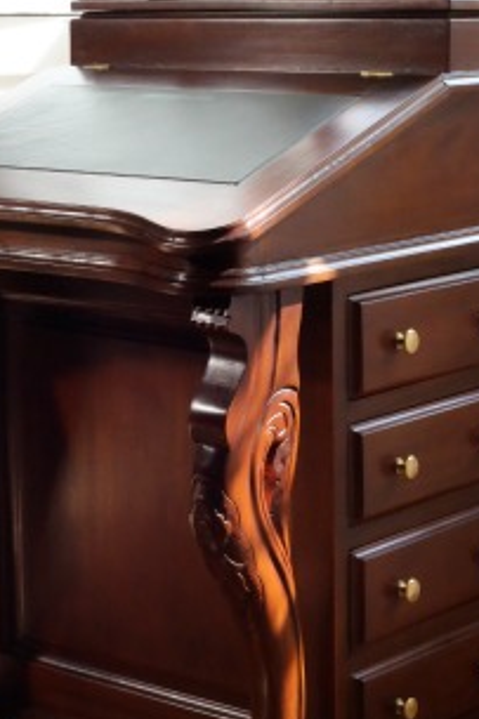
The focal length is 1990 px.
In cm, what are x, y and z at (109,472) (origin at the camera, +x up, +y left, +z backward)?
(-18, 20, -312)

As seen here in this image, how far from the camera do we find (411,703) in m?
3.01

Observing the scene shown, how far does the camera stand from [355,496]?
288cm

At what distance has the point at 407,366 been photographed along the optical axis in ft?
9.62

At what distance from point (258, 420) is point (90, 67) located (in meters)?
0.86

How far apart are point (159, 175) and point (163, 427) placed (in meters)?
0.45

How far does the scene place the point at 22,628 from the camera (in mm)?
3315

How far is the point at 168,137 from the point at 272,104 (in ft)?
0.52

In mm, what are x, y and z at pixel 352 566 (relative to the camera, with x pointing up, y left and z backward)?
(-298, -163, -2886)

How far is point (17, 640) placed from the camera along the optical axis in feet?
10.9

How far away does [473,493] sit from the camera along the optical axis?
10.3ft

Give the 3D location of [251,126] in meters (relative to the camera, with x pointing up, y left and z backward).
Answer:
(0.33, -0.02, -2.84)

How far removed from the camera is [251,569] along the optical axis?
270 cm

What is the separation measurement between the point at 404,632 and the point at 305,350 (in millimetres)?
480

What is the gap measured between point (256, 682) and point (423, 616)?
0.36 m

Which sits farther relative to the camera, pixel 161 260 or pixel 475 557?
pixel 475 557

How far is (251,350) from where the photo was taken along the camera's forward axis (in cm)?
265

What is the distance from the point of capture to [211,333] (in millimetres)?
2655

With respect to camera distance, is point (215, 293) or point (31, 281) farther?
point (31, 281)

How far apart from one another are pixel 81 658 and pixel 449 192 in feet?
3.16
